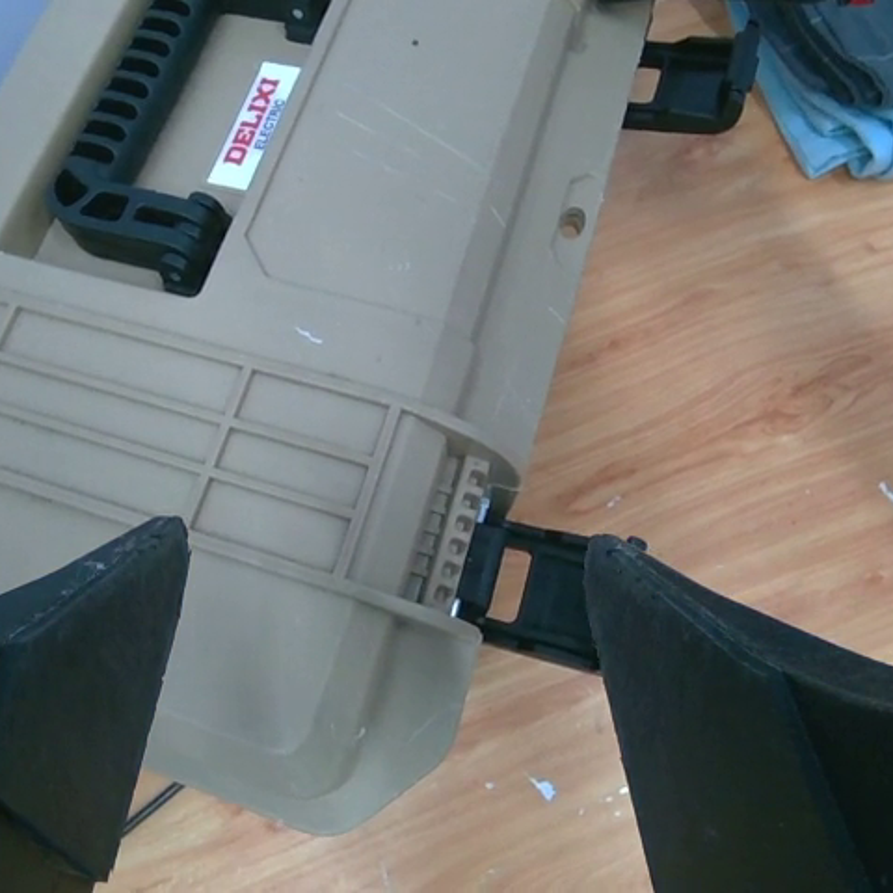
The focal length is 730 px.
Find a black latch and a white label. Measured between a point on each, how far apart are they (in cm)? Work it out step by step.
Black latch: at (706, 73), depth ≈ 33.9 cm
White label: at (259, 116), depth ≈ 27.6 cm
Difference in the image plane ≈ 20.6 cm
Depth difference = 33.9 - 27.6 = 6.3 cm
Distance = √(difference in the image plane² + depth difference²) = √(20.6² + 6.3²) = 21.5 cm
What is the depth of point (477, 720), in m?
0.391
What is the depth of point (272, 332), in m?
0.228
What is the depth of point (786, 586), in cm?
39.8
